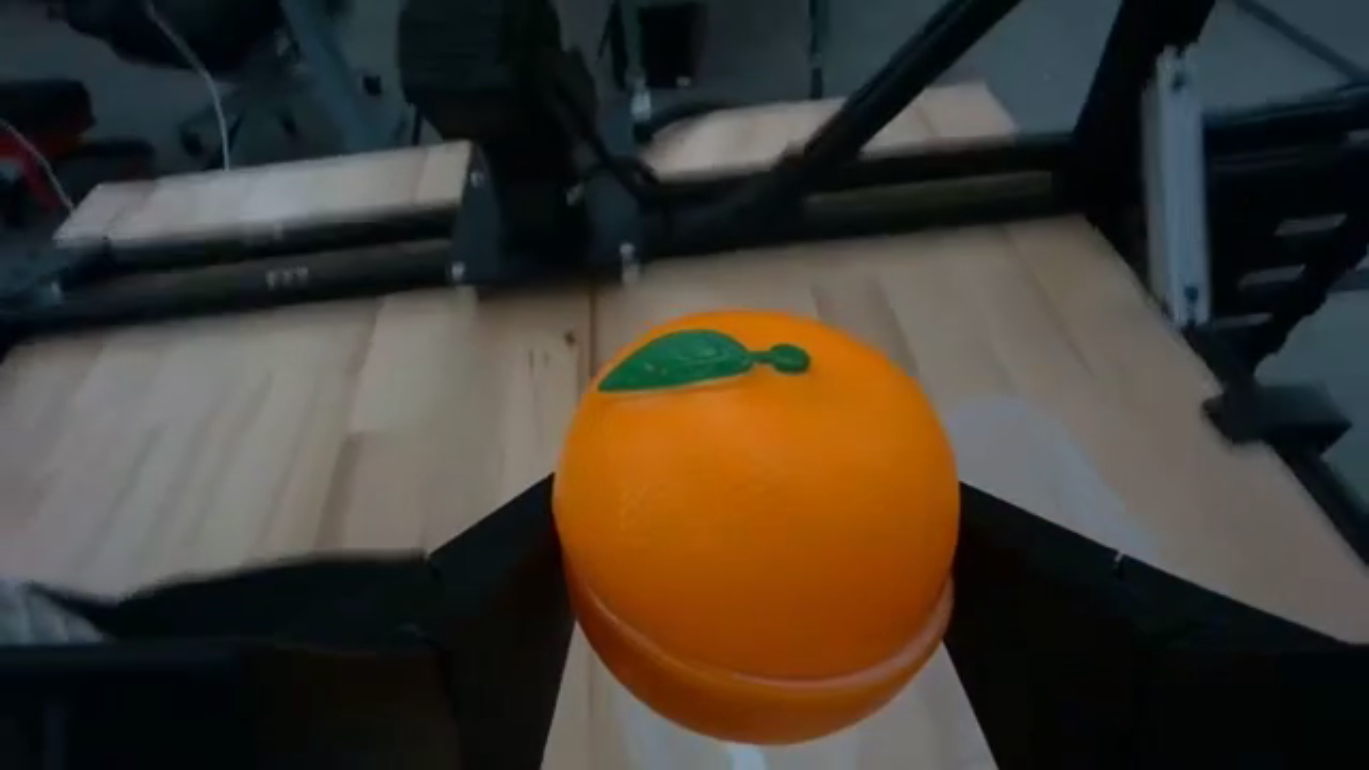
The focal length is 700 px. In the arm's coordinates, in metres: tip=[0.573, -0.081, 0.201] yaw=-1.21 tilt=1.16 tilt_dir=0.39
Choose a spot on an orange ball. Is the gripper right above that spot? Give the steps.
Orange ball: pixel (758, 493)
Where the gripper would land: (752, 512)
Gap right in the picture ≈ -0.001 m
Gap up in the picture ≈ -0.020 m (measured parallel to the ground, though from here the point appears above the landing spot)
Picture right, in the arm's axes = (cos(yaw), sin(yaw)) = (cos(-1.21), sin(-1.21)) = (0.353, -0.936)
Picture up, in the arm's axes = (-sin(yaw), cos(yaw)) = (0.936, 0.353)
Move = gap right × picture right + gap up × picture up = -0.001 × (0.353, -0.936) + (-0.020) × (0.936, 0.353) = (-0.019, -0.006) m
Target = tip + move = (0.573, -0.081) + (-0.019, -0.006) = (0.554, -0.087) m
Distance to move = √((-0.019)² + (-0.006)²) = 0.01992 m
Lined up (within 0.02 m)? 0.01992 < 0.02, so yes
